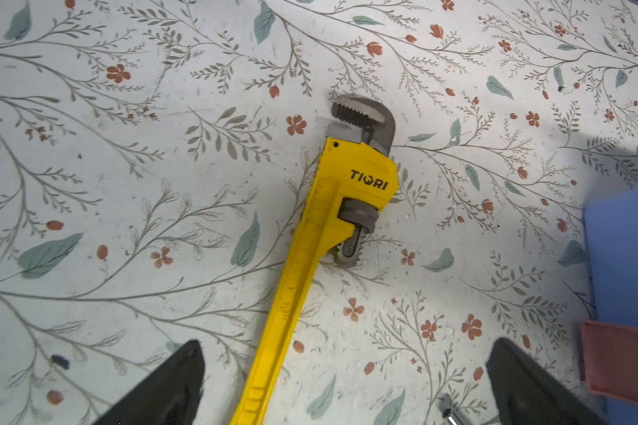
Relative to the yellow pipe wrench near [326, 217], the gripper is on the right.
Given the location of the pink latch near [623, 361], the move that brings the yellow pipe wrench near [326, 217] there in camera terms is 0.22 m right, 0.10 m down and 0.02 m forward.
